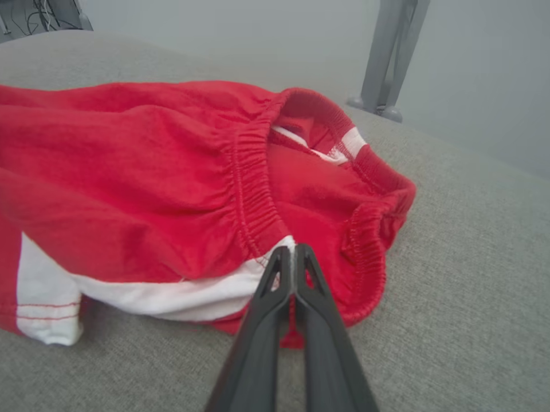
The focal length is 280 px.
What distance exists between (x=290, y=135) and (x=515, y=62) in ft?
1.402

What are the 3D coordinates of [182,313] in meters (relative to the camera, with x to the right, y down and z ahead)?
(-0.039, 0.045, 0.117)

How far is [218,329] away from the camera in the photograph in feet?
0.419

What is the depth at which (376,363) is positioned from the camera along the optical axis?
11.9cm

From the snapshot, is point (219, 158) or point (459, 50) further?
point (459, 50)

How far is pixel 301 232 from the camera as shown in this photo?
0.462 ft

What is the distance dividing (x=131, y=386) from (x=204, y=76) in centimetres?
31.3

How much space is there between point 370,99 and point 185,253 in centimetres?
54.2

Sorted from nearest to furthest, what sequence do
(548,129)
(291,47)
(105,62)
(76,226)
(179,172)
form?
(76,226) → (179,172) → (105,62) → (548,129) → (291,47)

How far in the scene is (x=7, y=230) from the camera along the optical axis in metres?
0.123

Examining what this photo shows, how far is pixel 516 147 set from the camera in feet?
1.476

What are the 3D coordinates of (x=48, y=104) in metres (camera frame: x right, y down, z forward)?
(-0.121, -0.054, 0.157)

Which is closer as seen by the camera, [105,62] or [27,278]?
[27,278]

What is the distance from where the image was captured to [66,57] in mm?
369

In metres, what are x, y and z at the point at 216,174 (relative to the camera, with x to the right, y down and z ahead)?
(-0.028, -0.015, 0.140)

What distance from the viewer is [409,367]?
0.389 ft

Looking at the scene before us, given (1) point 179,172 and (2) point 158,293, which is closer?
(2) point 158,293

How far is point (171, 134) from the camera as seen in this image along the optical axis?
14.8 centimetres

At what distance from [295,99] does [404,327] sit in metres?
0.151

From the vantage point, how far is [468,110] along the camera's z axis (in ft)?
1.529

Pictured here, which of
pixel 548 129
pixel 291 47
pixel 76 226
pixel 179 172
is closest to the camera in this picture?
pixel 76 226

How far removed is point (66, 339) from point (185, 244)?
0.061m

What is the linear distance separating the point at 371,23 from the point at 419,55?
9.6 cm
